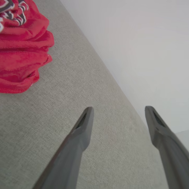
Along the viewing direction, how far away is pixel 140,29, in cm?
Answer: approx. 46.5 cm
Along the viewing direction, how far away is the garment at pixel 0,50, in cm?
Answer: approx. 14.9 cm
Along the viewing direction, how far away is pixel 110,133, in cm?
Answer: approx. 26.3 cm
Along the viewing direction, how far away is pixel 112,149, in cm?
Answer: approx. 25.0 cm
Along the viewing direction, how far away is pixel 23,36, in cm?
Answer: approx. 16.1 cm
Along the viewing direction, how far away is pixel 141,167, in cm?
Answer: approx. 30.0 cm
